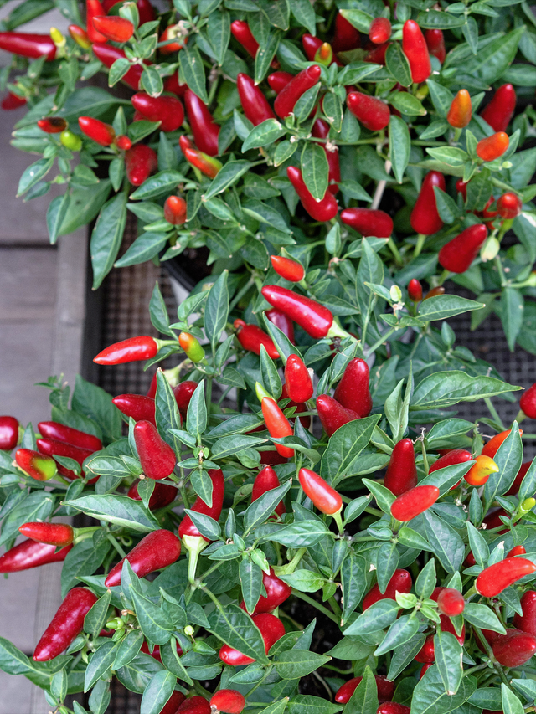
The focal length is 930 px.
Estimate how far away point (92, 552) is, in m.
0.446
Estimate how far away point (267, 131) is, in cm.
45.1
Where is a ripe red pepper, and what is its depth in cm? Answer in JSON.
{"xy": [148, 556], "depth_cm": 39.9}
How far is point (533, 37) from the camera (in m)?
0.523
